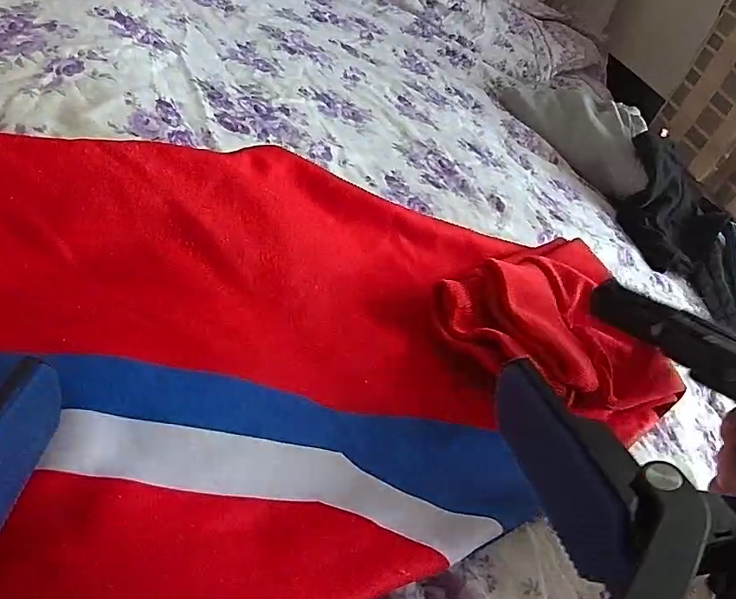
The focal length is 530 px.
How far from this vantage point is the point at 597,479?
81mm

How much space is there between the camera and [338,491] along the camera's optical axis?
0.501ft

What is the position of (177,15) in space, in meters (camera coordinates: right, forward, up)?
(-0.143, 0.349, 0.218)

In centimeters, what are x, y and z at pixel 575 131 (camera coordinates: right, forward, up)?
(29.1, 66.7, 21.6)

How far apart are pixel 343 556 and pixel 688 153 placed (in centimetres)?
103.5

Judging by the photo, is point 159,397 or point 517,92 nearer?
point 159,397

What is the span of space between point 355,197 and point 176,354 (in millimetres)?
148

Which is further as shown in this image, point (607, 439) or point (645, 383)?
point (645, 383)

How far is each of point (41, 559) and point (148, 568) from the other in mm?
22

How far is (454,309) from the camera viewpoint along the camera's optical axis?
253mm

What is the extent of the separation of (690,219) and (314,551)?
0.81 meters

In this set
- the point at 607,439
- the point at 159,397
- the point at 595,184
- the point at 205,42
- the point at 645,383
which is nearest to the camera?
the point at 607,439

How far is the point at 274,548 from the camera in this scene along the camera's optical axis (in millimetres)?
120

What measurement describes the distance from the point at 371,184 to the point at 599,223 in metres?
0.37

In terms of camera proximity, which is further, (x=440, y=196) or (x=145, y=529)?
(x=440, y=196)

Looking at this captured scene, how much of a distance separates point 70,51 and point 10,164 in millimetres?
129

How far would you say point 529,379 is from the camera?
0.11 meters

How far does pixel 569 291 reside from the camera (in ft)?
0.95

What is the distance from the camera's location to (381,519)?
15.1cm

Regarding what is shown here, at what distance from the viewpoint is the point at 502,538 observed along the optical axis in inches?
7.69

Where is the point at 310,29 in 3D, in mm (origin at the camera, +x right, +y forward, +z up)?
(-52, 490, 273)

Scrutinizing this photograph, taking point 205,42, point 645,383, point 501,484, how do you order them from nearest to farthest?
point 501,484 → point 645,383 → point 205,42

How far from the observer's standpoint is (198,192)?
0.618 feet
